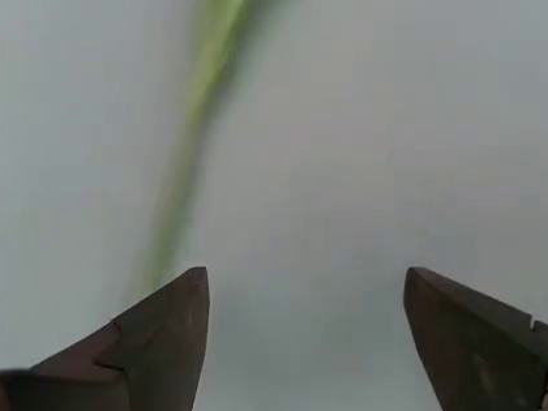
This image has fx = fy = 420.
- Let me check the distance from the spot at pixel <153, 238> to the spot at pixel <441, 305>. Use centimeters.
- 7.8 centimeters
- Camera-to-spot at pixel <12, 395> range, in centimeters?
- 3.6 centimeters
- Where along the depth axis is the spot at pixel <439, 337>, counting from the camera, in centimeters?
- 8.8 centimeters
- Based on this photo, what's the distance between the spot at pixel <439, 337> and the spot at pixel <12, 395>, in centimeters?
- 7.8 centimeters
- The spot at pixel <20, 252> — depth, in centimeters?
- 12.6 centimeters
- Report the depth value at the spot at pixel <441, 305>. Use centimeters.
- 8.7 centimeters
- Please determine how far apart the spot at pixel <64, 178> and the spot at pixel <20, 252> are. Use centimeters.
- 2.6 centimeters
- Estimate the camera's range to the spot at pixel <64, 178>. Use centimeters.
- 12.7 centimeters
